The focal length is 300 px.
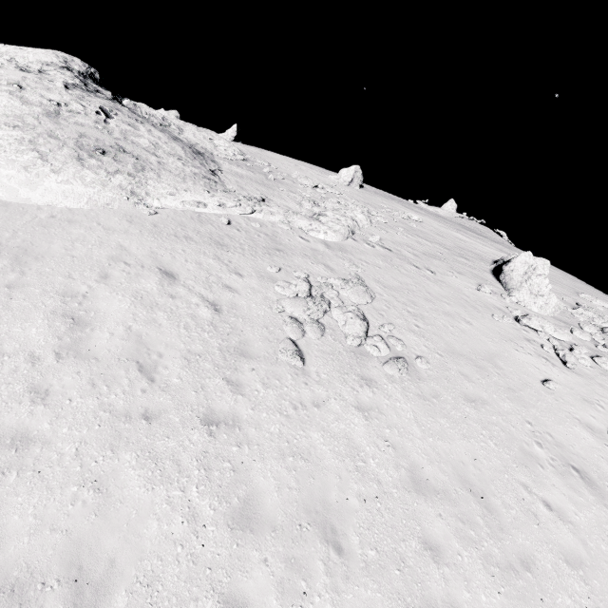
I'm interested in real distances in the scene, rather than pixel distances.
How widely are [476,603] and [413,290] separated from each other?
1185 cm

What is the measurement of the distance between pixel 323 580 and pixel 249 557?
145 centimetres

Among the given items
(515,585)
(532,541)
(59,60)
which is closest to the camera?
(515,585)

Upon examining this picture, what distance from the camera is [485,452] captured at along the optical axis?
29.1ft

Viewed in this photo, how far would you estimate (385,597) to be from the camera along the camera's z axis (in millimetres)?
5746

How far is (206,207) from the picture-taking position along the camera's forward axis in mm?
16219

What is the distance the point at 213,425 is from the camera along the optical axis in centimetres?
723

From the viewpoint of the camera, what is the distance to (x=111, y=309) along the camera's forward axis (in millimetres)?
8984

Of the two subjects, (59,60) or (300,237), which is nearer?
(300,237)

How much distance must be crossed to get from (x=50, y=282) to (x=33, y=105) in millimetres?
11290

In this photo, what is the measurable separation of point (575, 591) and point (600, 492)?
3569 millimetres

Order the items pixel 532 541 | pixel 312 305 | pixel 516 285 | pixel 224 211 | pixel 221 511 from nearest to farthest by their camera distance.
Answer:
pixel 221 511 → pixel 532 541 → pixel 312 305 → pixel 224 211 → pixel 516 285

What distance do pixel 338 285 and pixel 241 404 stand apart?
23.9 feet

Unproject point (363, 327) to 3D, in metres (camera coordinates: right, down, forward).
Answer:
(2.14, 0.84, 10.94)

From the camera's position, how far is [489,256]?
25.5m

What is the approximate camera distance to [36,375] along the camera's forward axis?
6.93 meters

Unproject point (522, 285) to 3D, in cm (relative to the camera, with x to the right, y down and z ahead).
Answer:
(1289, -109, 1789)

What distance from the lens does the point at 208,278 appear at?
452 inches

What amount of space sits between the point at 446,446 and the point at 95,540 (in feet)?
27.5

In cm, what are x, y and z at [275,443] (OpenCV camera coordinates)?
(-70, 335, 731)

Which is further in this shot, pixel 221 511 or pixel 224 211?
pixel 224 211

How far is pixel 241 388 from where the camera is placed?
8.21 metres
